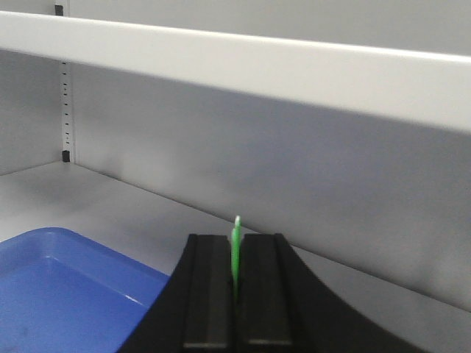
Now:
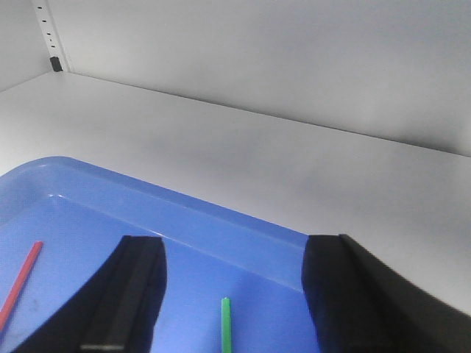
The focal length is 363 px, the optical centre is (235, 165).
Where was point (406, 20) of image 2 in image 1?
[319, 168]
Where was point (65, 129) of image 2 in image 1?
[64, 209]
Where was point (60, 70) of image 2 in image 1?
[68, 161]
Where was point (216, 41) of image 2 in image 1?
[194, 160]
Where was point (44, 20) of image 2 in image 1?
[67, 123]
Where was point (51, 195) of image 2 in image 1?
[47, 256]
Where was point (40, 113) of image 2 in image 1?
[46, 193]
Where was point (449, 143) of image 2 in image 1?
[350, 258]
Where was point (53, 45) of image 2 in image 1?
[68, 142]
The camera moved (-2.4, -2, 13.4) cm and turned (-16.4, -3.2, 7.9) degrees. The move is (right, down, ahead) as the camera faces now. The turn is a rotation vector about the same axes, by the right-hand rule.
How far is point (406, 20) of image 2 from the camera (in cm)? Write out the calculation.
Same point in image 1: (319, 168)
Lens distortion: small
Corrected for the turn = (319, 168) rotated by (16.4, 3.2, -7.9) degrees = (337, 47)
Disparity in x = 337 - 406 = -69 px
Pixels from centre = 337 - 235 = 102 px
Depth = (focal length * move right - pixels from centre * move ahead) / disparity = (363 * (-2.4) - 102 * 13.4) / (-69) = (-871.2 - 1366.8) / (-69) = -2238 / (-69) = 32.4 cm
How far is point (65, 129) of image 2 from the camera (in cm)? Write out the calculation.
Same point in image 1: (64, 209)
Lens distortion: small
Corrected for the turn = (64, 209) rotated by (16.4, 3.2, -7.9) degrees = (89, 126)
Disparity in x = 89 - 65 = 24 px
Pixels from centre = 89 - 235 = -146 px
Depth = (focal length * move right - pixels from centre * move ahead) / disparity = (363 * (-2.4) - (-146) * 13.4) / 24 = (-871.2 - (-1956.4)) / 24 = 1085.2 / 24 = 45.2 cm
